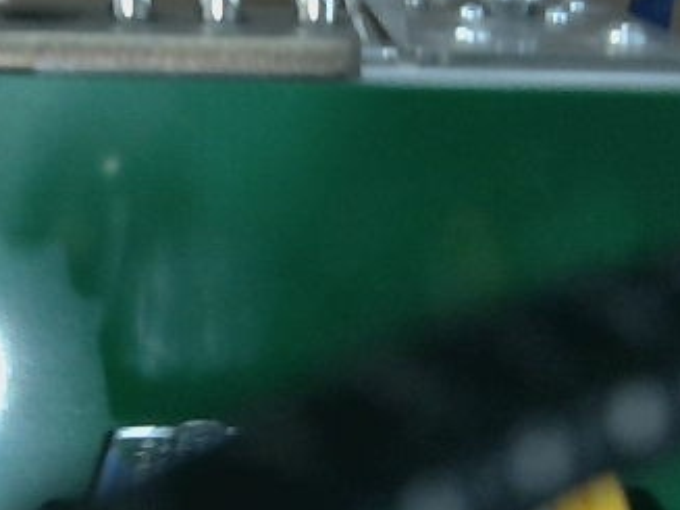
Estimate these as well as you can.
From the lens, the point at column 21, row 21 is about 14.1 centimeters away.
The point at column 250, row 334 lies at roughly 16.2 centimeters from the camera.
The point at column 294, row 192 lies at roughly 15.2 centimeters from the camera.
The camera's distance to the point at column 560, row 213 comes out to 15.8 centimeters.
